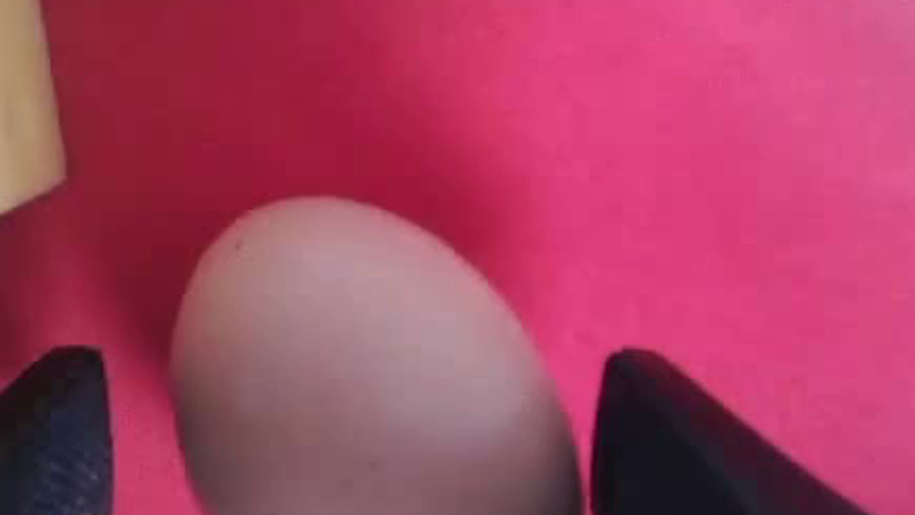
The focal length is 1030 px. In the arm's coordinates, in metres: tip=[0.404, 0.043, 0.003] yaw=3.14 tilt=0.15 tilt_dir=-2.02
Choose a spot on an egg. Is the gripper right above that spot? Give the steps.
Egg: pixel (375, 431)
Going straight down, the gripper lands at: (362, 427)
Error right in the picture ~ 0.000 m
Error up in the picture ~ 0.010 m
Picture right, in the arm's axes = (cos(yaw), sin(yaw)) = (cos(3.14), sin(3.14)) = (-1.000, 0.002)
Picture up, in the arm's axes = (-sin(yaw), cos(yaw)) = (-0.002, -1.000)
Move = error right * picture right + error up * picture up = 0.000 * (-1.000, 0.002) + 0.010 * (-0.002, -1.000) = (0.000, -0.010) m
Target = tip + move = (0.404, 0.043) + (0.000, -0.010) = (0.404, 0.033) m
Length of the move = sqrt(0.000**2 + (-0.010)**2) = 0.010 m
Lined up (within 0.02 m)? 0.010 < 0.02, so yes
